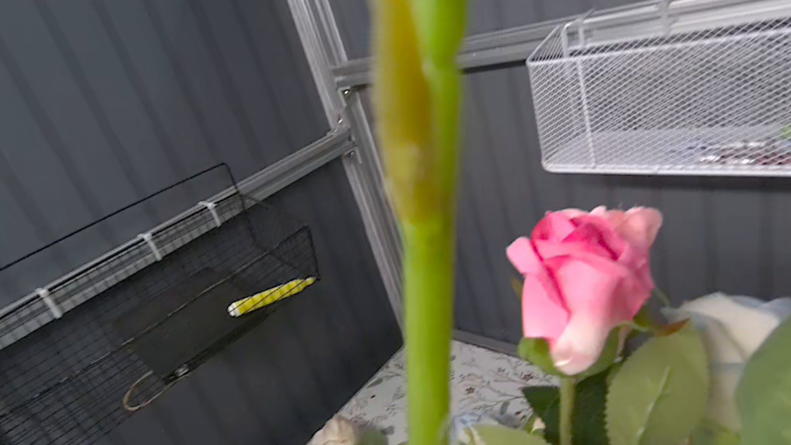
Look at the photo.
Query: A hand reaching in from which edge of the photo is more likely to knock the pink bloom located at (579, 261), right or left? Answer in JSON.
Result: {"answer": "right"}
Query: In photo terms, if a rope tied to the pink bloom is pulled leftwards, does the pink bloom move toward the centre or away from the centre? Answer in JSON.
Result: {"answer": "toward the centre"}
